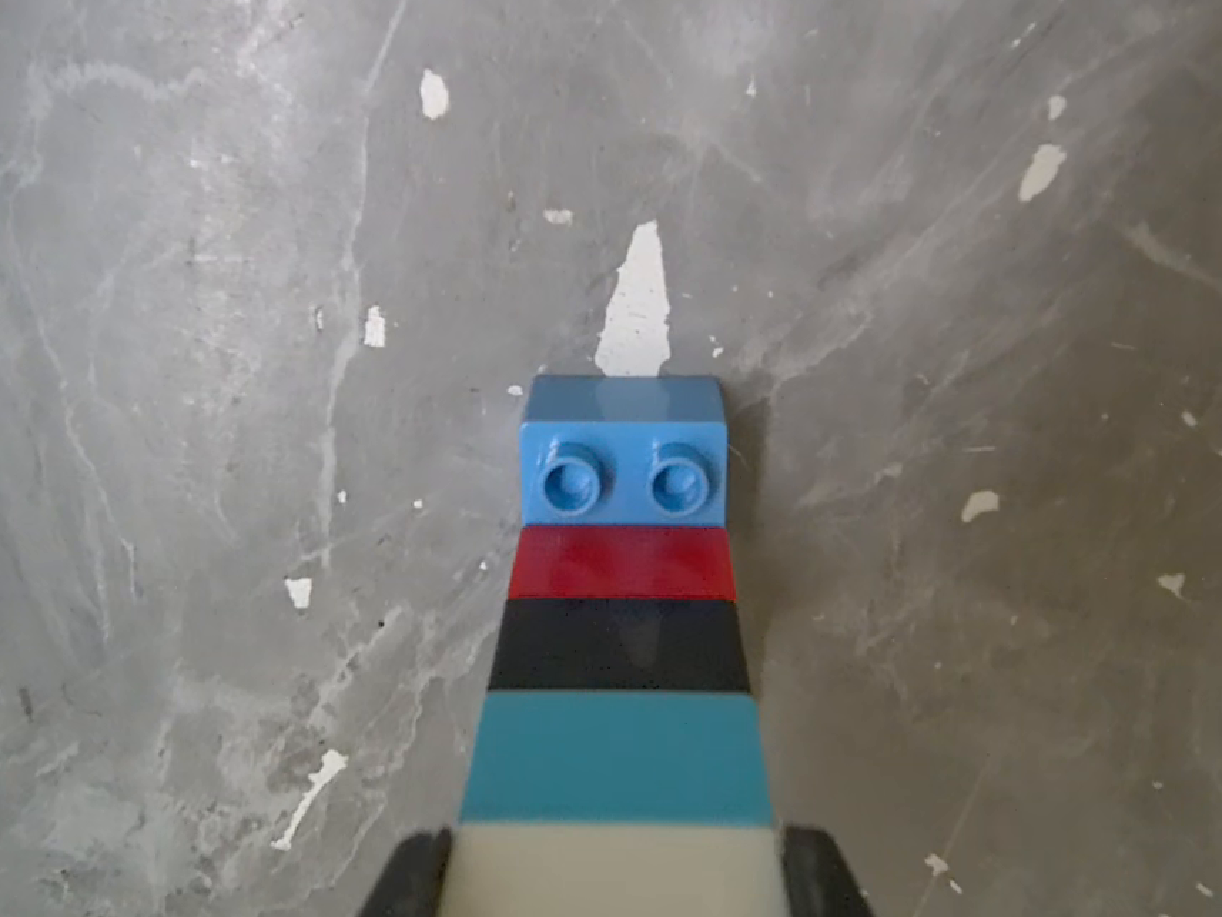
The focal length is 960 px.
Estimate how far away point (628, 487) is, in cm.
14.1
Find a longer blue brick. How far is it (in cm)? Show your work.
Pixel: (579, 753)
Opposite edges: (473, 755), (762, 759)
Size in the image = sqrt((762 - 473)^2 + (759 - 755)^2) = 289 px
True size ≈ 2.9 cm
Depth = focal length * true size / size in the image = 960 * 2.9 / 289 = 9.6 cm
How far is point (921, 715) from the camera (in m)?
0.178
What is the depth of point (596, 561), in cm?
13.2
